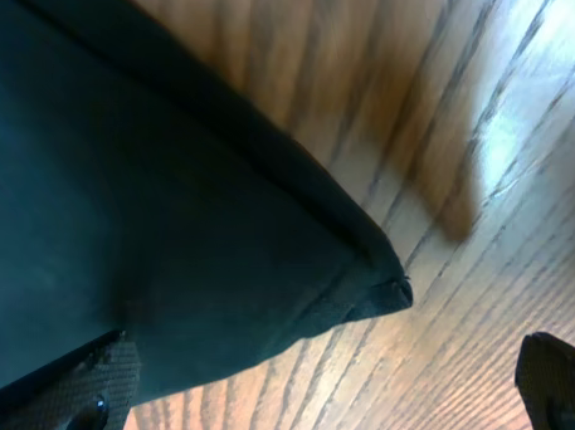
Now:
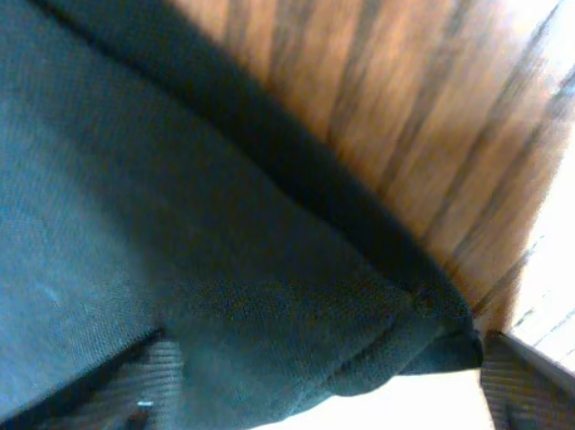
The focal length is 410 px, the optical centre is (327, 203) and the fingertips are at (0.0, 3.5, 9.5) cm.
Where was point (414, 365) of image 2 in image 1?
[356, 311]
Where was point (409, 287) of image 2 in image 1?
[352, 241]
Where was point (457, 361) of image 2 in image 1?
[390, 305]
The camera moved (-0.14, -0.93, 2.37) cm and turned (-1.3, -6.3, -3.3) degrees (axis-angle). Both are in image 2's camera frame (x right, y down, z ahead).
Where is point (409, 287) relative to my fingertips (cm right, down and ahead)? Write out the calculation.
In image 1: (352, 241)
Lens distortion: small
Without the rotation = (352, 241) rotated by (1.3, 6.3, 3.3) degrees = (396, 235)
Parallax in y = 235 - 287 = -52 px
Pixels from centre = 235 - 203 = 32 px
Depth = (focal length * move down - pixels from centre * move ahead) / parallax = (410 * (-0.93) - 32 * 2.37) / (-52) = (-381.3 - 75.84) / (-52) = -457.14 / (-52) = 8.8 cm
Right of the camera = (x - centre x) * depth / focal length = (409 - 327) * 8.8 / 410 = 1.8 cm
Down from the camera = (y - centre y) * depth / focal length = (287 - 203) * 8.8 / 410 = 1.8 cm
Offset = (right, down, depth) - fingertips = (1.8, 1.8, 8.8) - (0.0, 3.5, 9.5) = (1.8, -1.7, -0.7) cm
Between the fingers? no
